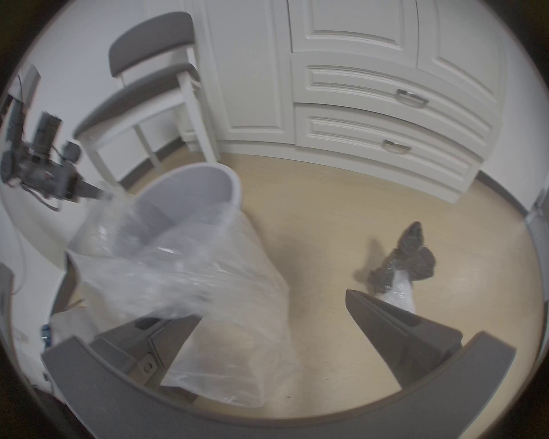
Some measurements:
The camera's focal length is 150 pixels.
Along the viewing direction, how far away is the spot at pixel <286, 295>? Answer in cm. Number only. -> 31.2
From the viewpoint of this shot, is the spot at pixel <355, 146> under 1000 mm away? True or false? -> True
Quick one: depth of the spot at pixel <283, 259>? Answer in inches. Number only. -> 14.7
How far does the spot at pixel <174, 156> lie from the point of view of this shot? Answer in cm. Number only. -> 93.3
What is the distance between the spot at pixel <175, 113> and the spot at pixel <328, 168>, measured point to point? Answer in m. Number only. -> 0.947
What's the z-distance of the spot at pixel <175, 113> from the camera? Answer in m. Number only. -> 0.684
